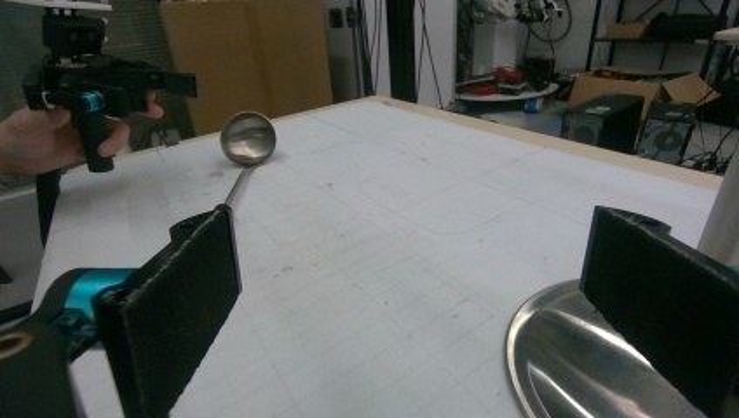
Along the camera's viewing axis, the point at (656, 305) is 0.067 m out.
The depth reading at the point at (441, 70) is 2.242 m.
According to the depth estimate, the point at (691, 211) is 0.300 m from the camera.
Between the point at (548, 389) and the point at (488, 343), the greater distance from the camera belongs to the point at (488, 343).
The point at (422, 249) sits 0.285 m from the camera.
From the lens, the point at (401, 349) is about 0.205 m away.
